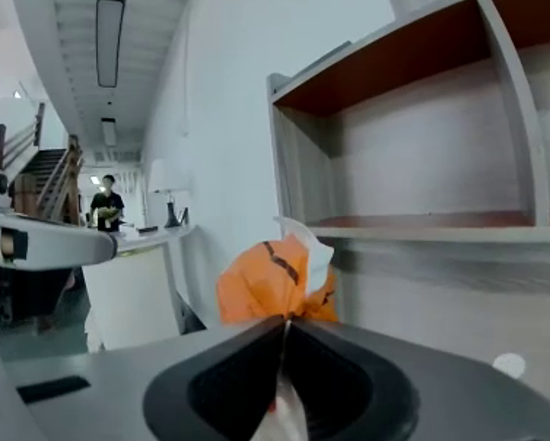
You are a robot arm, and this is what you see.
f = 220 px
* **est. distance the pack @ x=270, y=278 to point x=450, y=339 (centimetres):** 33.5
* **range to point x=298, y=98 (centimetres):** 32.1
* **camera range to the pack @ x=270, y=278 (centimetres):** 12.5
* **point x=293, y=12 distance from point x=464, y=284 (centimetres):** 67.8
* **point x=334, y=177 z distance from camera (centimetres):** 40.7
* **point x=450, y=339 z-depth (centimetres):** 25.6
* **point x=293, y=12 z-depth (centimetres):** 42.2
